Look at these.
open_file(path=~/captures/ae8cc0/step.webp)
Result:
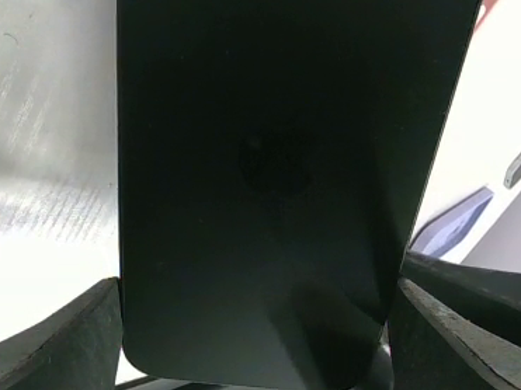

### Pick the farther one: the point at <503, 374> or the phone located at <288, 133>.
The phone located at <288, 133> is further.

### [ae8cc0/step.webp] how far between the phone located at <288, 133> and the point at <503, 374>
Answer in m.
Estimated: 0.060 meters.

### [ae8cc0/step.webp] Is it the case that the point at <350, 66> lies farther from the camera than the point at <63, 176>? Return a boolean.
False

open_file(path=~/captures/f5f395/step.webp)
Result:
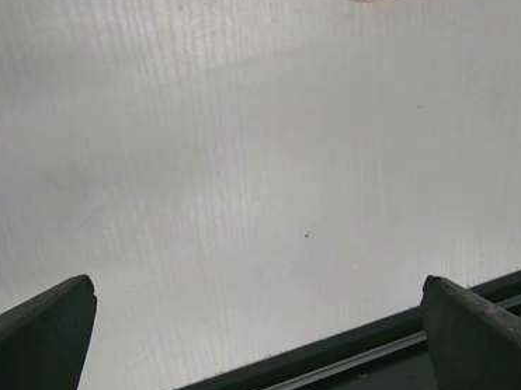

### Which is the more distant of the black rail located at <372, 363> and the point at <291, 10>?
It would be the black rail located at <372, 363>.

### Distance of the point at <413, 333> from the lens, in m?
I'd estimate 0.369 meters.

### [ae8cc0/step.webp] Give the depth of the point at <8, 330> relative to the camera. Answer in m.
Looks like 0.168 meters.

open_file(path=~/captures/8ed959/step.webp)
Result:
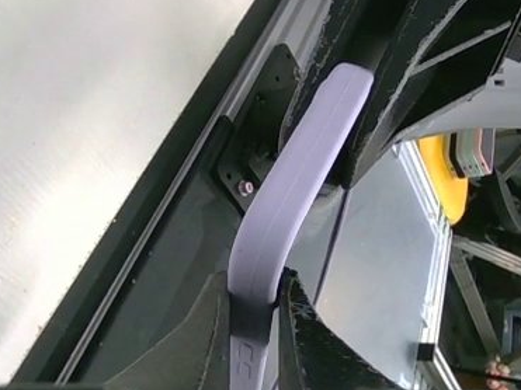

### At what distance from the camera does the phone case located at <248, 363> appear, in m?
The phone case located at <248, 363> sits about 0.134 meters away.

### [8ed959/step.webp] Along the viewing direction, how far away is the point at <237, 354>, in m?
The point at <237, 354> sits about 0.133 meters away.

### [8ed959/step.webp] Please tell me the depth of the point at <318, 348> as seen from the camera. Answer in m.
Its depth is about 0.092 meters.

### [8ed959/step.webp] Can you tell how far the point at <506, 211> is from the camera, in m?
Close to 1.902 meters.

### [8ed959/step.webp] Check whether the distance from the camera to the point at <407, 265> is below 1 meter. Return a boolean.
True

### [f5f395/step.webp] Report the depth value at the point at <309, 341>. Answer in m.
Roughly 0.336 meters.

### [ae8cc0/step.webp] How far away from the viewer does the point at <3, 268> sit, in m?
Maybe 0.150 meters.

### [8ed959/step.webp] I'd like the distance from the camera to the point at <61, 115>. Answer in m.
0.342 meters or so.

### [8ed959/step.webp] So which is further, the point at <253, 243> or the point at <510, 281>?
The point at <510, 281>.

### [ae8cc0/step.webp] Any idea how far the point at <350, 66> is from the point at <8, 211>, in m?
Around 0.091 meters, point to point.

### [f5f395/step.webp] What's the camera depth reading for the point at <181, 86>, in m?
The camera is 0.259 meters from the point at <181, 86>.

